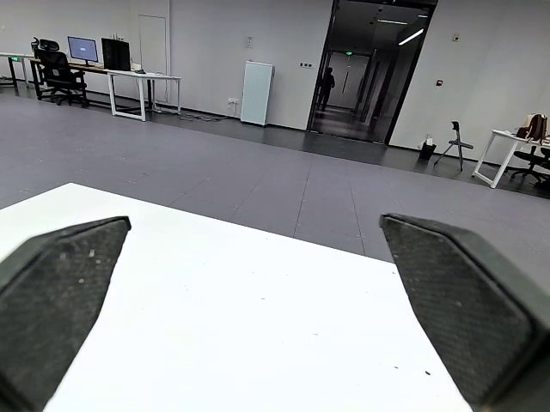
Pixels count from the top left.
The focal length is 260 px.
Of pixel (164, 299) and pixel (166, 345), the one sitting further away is pixel (164, 299).
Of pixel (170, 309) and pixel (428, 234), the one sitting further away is pixel (170, 309).
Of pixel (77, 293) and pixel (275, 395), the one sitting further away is pixel (275, 395).
